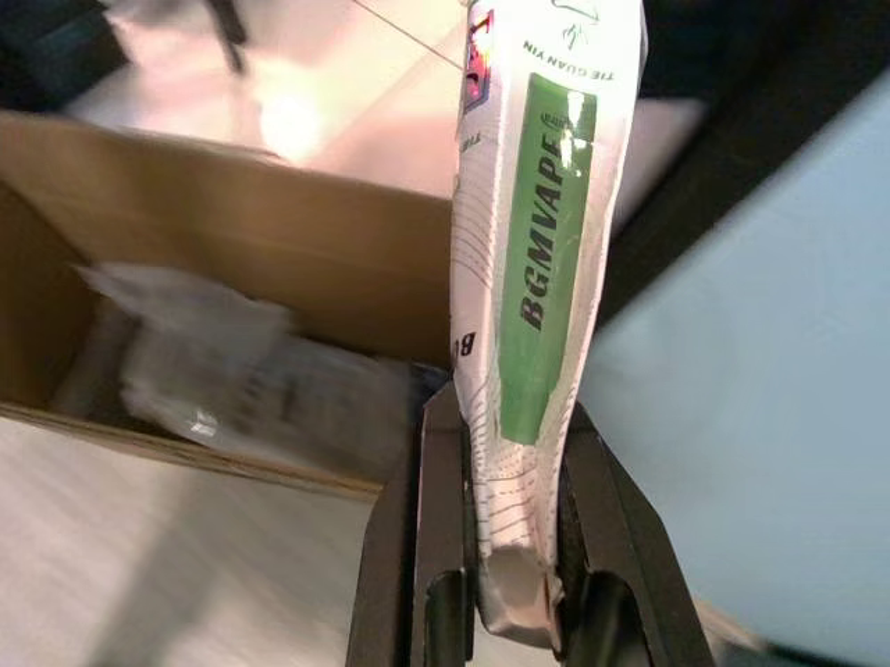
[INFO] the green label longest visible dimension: 4 centimeters
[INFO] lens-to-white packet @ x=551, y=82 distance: 7 centimeters
